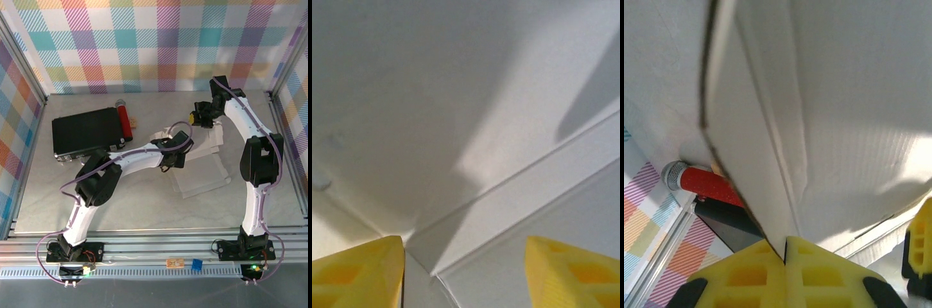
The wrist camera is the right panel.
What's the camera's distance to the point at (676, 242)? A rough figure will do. About 78 cm from the camera.
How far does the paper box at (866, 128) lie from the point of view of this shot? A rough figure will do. Somewhere near 17 cm.
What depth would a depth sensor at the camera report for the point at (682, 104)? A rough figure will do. I'd estimate 30 cm.
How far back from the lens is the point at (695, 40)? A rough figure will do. The depth is 21 cm.
